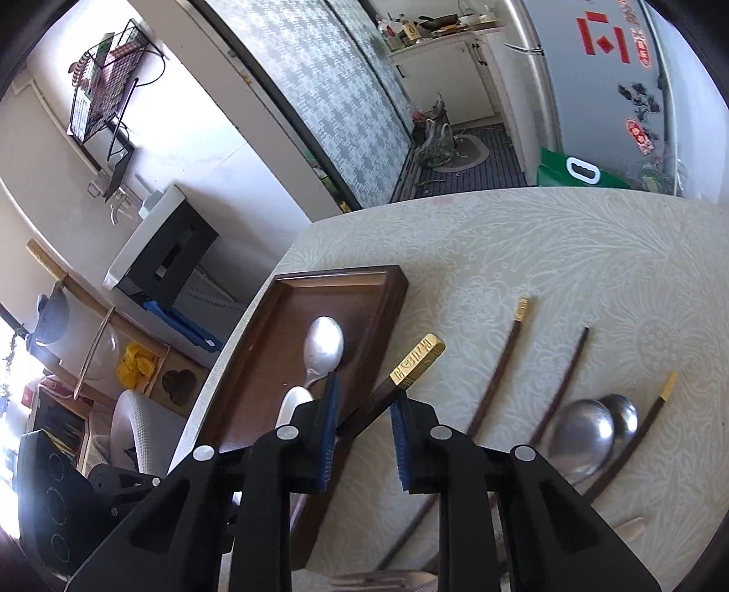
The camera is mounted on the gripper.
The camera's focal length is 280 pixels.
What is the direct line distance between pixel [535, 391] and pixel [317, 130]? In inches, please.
37.1 inches.
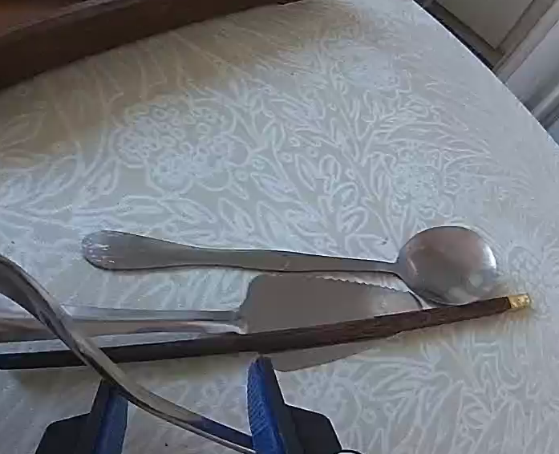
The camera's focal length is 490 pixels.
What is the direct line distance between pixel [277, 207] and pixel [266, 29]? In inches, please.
5.2 inches.
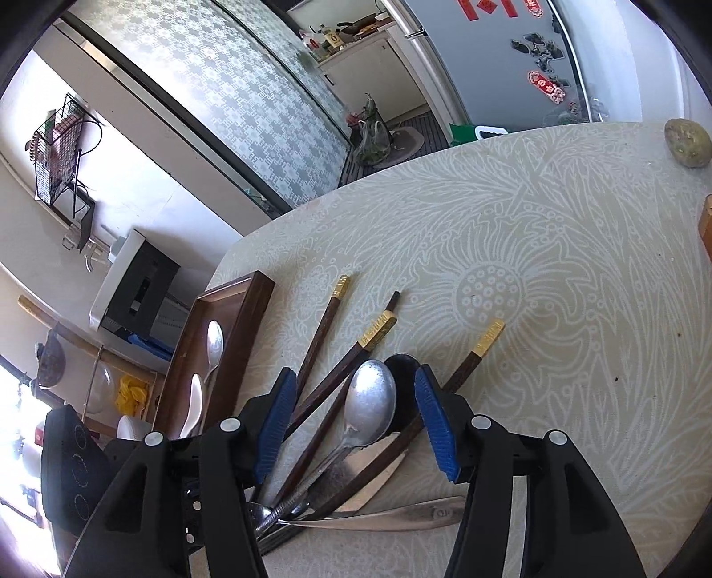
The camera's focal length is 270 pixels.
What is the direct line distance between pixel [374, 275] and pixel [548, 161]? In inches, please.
7.5 inches.
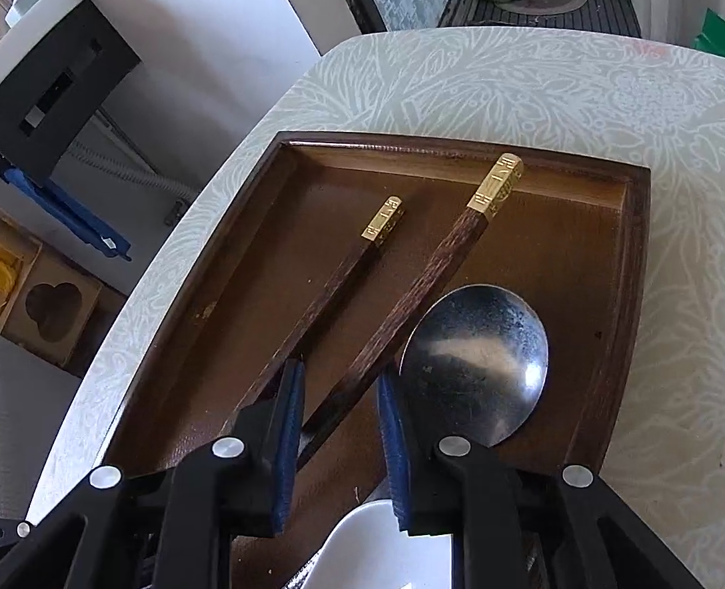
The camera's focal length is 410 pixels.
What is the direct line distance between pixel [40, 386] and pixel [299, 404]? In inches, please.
29.2 inches.
